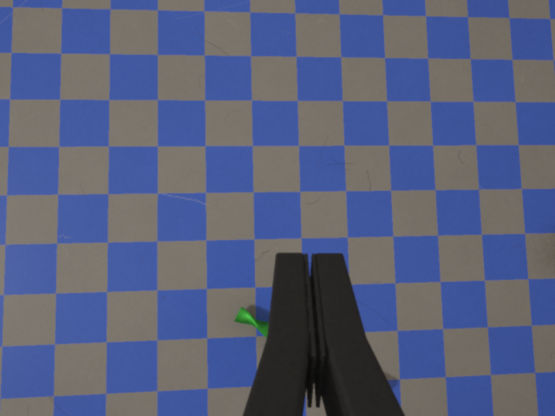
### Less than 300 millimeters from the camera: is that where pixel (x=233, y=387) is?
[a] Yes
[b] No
[a] Yes

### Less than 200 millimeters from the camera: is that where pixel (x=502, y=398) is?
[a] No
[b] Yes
[a] No

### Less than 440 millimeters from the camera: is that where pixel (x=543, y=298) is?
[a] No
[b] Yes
[b] Yes

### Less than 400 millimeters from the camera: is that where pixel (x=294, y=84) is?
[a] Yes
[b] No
[a] Yes

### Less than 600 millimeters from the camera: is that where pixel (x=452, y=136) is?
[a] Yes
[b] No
[a] Yes

